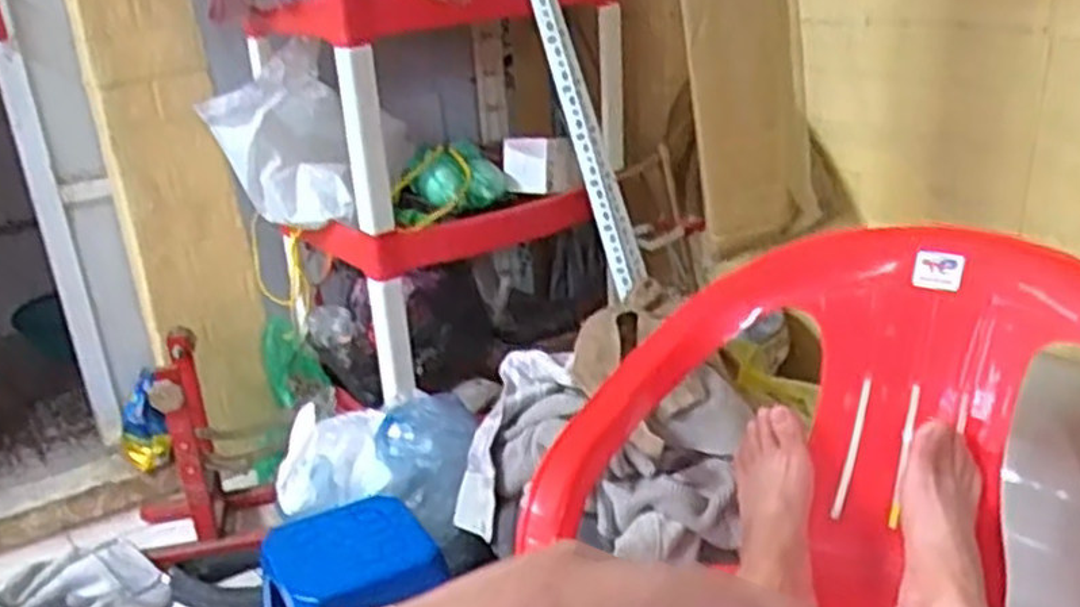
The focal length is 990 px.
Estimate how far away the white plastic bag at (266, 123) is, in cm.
152.9
